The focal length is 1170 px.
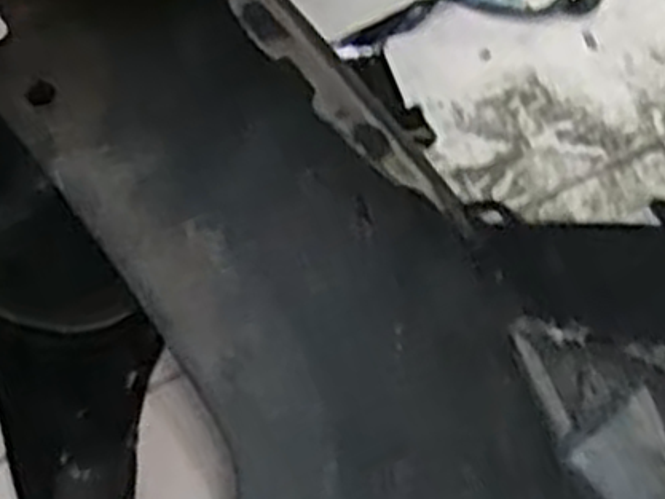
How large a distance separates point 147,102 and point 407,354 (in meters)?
0.168

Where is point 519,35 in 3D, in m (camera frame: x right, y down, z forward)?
(0.105, -0.121, 0.652)

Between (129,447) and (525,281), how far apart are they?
199mm

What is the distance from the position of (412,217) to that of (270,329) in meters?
0.079

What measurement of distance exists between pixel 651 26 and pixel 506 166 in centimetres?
13.5

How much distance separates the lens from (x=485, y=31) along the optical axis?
657mm

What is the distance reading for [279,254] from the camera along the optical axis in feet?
1.693

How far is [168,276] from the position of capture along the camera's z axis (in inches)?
20.60

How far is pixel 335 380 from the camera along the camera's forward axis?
496mm

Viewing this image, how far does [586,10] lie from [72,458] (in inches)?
14.48

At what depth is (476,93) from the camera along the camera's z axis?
0.634 metres

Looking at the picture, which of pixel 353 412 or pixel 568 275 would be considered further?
pixel 353 412

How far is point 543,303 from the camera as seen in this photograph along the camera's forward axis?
415 millimetres

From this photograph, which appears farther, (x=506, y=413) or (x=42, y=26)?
(x=42, y=26)

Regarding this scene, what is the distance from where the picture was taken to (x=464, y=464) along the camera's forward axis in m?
0.464

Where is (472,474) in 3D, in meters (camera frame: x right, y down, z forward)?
(0.056, 0.089, 0.462)

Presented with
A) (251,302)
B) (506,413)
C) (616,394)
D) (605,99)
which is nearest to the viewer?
(616,394)

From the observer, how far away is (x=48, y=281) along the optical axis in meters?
0.557

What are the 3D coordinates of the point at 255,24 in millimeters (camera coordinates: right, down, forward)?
(-31, -91, 472)

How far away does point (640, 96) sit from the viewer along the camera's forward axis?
634 mm

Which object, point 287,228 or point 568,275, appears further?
point 287,228

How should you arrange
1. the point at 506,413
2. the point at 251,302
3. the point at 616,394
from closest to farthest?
the point at 616,394 < the point at 506,413 < the point at 251,302

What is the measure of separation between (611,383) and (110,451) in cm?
23.2
